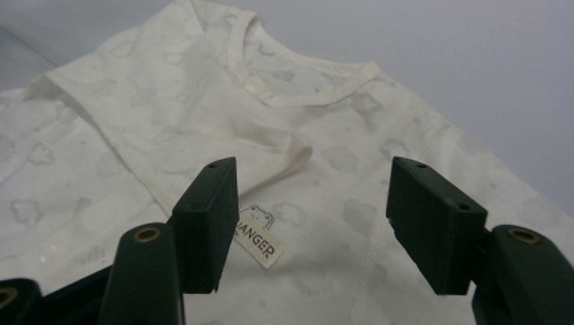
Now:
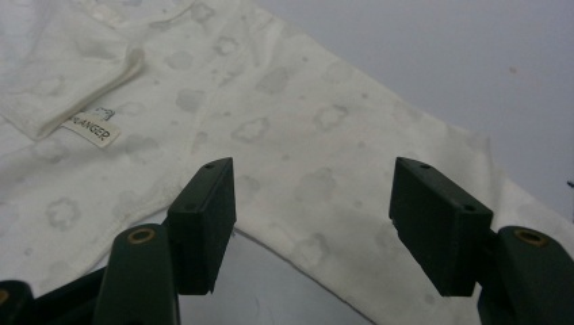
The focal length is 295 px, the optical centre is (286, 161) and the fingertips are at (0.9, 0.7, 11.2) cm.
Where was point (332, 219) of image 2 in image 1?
out of view
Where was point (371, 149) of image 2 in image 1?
out of view
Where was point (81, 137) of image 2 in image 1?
[244, 249]
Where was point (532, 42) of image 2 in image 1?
out of view
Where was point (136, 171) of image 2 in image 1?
[300, 303]
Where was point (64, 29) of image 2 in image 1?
[222, 103]
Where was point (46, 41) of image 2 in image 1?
[201, 113]
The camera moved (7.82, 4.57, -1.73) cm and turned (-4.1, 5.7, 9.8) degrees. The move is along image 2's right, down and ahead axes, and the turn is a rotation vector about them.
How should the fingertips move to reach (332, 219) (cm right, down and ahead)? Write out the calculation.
Match in image 1: out of view, so can't triangulate
Estimated depth ≈ 13.0 cm
Right of the camera = (x - centre x) · depth / focal length = (332 - 286) · 13.0 / 295 = 2.0 cm
Down from the camera = (y - centre y) · depth / focal length = (219 - 161) · 13.0 / 295 = 2.6 cm
From the fingertips = (right, down, depth) - fingertips = (2.0, 2.6, 13.0) - (0.9, 0.7, 11.2) = (1.1, 1.9, 1.8) cm
Would closing now pinch that exact spot? no
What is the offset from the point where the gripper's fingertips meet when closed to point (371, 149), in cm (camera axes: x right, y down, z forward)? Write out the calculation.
Match in image 1: out of view, so can't triangulate
Estimated depth ≈ 14.5 cm
Right of the camera = (x - centre x) · depth / focal length = (371 - 286) · 14.5 / 295 = 4.2 cm
Down from the camera = (y - centre y) · depth / focal length = (149 - 161) · 14.5 / 295 = -0.6 cm
From the fingertips = (right, down, depth) - fingertips = (4.2, -0.6, 14.5) - (0.9, 0.7, 11.2) = (3.3, -1.3, 3.3) cm
Would closing now pinch that exact spot? no
